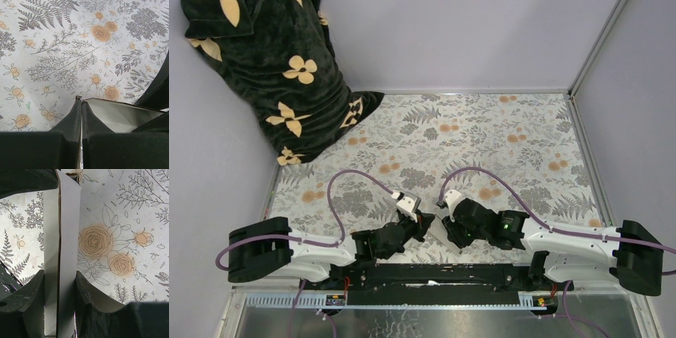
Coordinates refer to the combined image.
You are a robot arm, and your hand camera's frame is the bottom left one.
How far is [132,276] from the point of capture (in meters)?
0.211

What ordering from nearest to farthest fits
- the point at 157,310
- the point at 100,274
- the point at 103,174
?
the point at 157,310, the point at 103,174, the point at 100,274

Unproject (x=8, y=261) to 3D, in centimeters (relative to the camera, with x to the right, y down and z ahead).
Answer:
(-10.0, 1.1, 20.6)

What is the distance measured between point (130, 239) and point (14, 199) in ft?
0.486

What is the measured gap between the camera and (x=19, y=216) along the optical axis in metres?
0.196

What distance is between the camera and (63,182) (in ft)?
0.345

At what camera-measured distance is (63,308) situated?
0.393ft

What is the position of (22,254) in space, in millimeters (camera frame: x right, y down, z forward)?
(-80, 2, 205)

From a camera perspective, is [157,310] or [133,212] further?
[133,212]

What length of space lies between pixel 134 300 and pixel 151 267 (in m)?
0.046

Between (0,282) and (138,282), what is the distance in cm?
17.8

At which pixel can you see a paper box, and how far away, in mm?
(65,217), 114 mm

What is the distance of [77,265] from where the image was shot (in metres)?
0.208

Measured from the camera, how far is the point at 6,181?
92 millimetres

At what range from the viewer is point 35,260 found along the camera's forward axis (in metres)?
0.206

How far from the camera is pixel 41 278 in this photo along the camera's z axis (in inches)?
4.52

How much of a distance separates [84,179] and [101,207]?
38 mm

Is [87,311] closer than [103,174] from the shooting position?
Yes
